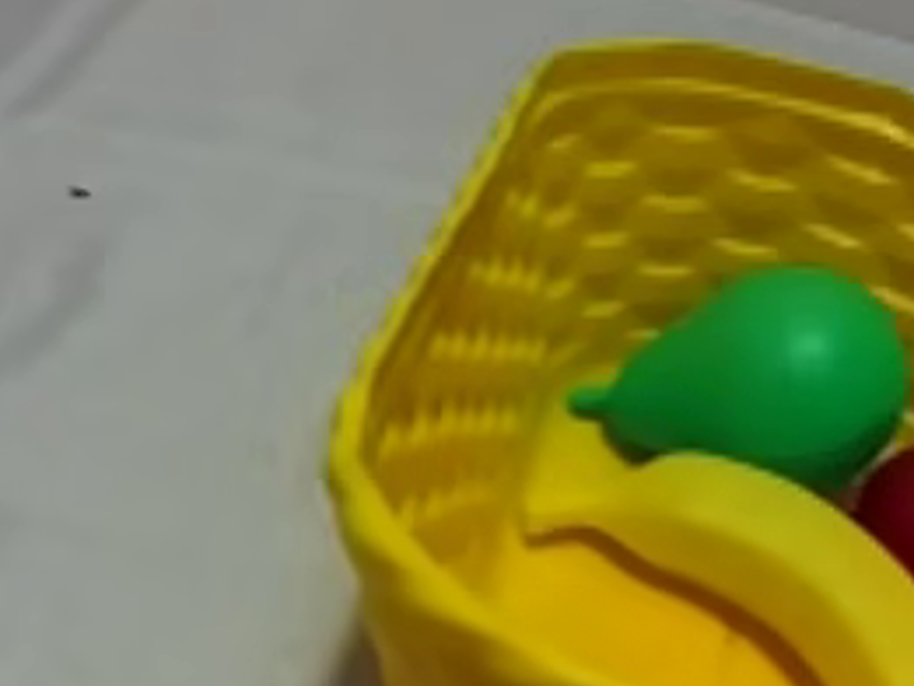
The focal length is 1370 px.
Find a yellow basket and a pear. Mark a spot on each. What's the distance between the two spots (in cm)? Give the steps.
Yellow basket: at (695, 162), depth ~ 36.7 cm
Pear: at (768, 386), depth ~ 35.0 cm
Gap in the image plane ~ 6.5 cm
Depth gap = 36.7 - 35.0 = 1.7 cm
Straight-line distance = sqrt(gap in the image plane**2 + depth gap**2) = sqrt(6.5**2 + 1.7**2) = 6.7 cm
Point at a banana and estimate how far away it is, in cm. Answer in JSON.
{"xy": [702, 512], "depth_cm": 34.4}
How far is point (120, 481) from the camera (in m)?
0.345
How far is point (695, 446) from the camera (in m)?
0.363
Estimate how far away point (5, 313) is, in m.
0.379
